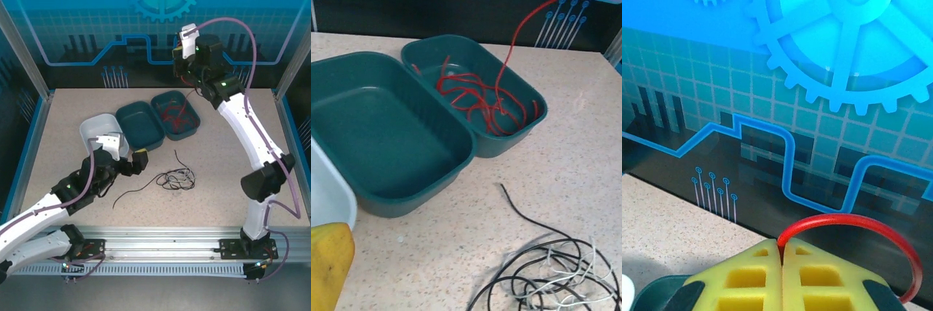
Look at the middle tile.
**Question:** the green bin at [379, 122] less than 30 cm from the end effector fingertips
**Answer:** No.

